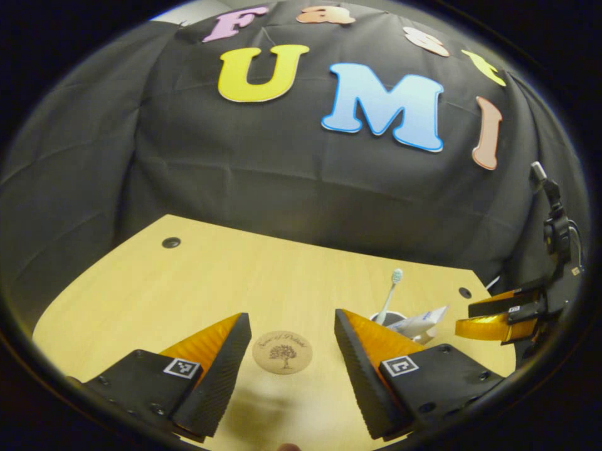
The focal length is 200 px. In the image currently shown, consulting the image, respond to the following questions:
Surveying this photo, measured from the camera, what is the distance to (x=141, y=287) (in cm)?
32.4

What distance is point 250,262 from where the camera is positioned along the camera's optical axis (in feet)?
1.70

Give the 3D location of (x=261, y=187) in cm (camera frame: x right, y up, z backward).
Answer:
(-13.8, 15.1, -68.0)

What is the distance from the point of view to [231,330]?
106 millimetres

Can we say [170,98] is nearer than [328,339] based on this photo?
No

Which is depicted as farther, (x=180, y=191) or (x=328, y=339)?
(x=180, y=191)

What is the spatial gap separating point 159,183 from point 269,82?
0.63 meters

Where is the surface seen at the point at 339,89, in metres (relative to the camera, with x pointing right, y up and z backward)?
(0.133, 0.508, -0.510)

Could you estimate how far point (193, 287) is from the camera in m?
0.38

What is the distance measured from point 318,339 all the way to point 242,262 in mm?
296

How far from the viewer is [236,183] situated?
0.68m

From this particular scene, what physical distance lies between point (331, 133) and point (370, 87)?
249mm

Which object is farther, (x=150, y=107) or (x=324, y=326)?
(x=150, y=107)

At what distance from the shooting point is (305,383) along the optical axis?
0.752 feet

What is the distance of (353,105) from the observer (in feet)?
1.74

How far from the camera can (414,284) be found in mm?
519

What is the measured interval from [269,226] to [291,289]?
33.9cm

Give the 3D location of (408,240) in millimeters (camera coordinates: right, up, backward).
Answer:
(421, -65, -703)

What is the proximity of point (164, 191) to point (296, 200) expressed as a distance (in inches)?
22.26

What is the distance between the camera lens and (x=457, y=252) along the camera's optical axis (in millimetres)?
654

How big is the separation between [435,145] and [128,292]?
39.81 inches
